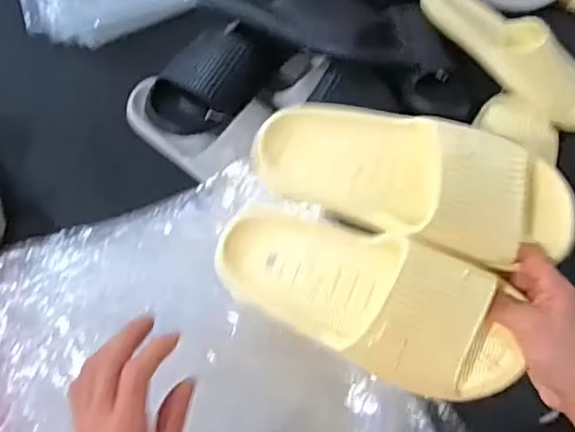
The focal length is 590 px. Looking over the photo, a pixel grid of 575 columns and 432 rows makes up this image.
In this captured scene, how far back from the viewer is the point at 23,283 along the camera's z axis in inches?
23.58

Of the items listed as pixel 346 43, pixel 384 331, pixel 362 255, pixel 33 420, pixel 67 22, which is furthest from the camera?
pixel 67 22

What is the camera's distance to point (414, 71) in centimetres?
67.6

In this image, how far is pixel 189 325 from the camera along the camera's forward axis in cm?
59.4

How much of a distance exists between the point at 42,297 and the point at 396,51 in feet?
1.533

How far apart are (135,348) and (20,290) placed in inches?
10.25

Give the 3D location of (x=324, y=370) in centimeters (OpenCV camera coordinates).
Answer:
(3.7, 15.1, 57.7)

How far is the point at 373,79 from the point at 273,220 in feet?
0.877

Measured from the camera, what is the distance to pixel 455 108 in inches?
27.91

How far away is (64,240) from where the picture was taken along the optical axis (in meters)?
0.626

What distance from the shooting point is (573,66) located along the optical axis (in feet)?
2.396

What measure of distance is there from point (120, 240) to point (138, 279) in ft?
0.160

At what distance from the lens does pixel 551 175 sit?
0.451 meters

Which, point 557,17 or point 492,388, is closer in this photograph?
point 492,388

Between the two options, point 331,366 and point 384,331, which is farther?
point 331,366

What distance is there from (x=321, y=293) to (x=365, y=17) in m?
0.328

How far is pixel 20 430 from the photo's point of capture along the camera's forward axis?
548 millimetres

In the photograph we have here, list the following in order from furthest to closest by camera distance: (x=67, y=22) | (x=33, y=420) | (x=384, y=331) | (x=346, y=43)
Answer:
(x=67, y=22) → (x=346, y=43) → (x=33, y=420) → (x=384, y=331)

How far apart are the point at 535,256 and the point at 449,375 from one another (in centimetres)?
10.8

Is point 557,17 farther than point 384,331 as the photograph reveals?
Yes

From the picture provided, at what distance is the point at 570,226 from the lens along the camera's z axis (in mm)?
444

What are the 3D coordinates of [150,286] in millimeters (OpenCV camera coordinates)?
(-142, 73, 607)

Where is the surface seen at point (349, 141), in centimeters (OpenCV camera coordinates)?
(5.0, -6.1, 47.3)
